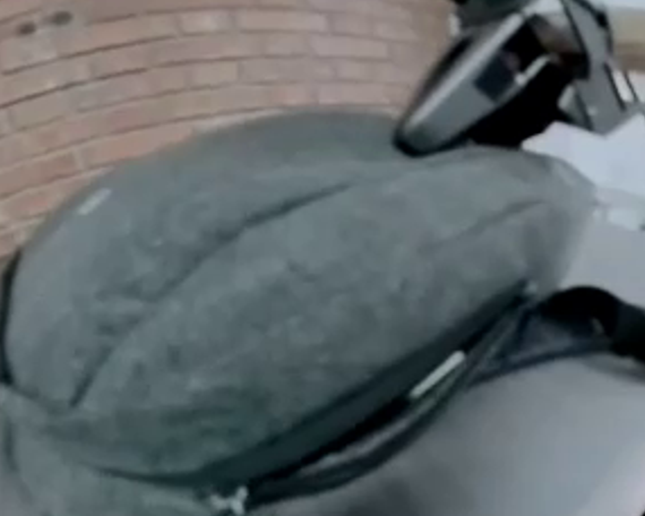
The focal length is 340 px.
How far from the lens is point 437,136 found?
0.216 meters

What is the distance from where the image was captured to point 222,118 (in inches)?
30.12

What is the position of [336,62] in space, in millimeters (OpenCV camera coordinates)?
(46, -495, 875)

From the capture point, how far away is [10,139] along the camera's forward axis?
52.8 centimetres

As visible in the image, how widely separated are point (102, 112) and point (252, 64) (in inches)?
13.32

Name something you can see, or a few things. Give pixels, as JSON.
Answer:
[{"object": "zipper track", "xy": [431, 388]}]

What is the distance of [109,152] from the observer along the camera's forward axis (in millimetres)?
649

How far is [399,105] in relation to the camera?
1011mm

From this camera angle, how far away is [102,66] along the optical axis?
603mm

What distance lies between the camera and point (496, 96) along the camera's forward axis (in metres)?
0.200

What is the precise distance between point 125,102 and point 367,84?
59.9cm

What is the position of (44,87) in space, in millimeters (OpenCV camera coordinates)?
(-511, -382, 547)

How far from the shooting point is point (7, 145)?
52.8 cm
